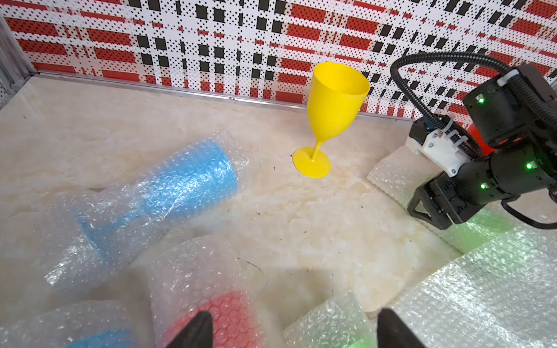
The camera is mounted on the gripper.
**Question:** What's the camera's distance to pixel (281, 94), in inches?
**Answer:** It's 24.6 inches away.

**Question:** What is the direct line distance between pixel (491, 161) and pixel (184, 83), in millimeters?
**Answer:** Close to 578 millimeters.

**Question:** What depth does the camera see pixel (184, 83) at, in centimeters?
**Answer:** 58.1 centimeters, roughly.

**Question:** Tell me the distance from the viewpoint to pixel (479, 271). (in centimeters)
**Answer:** Pixel (479, 271) sits about 39.1 centimeters away.

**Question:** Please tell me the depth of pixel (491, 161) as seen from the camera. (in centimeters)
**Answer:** About 29.6 centimeters.

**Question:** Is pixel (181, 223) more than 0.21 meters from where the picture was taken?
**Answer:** yes

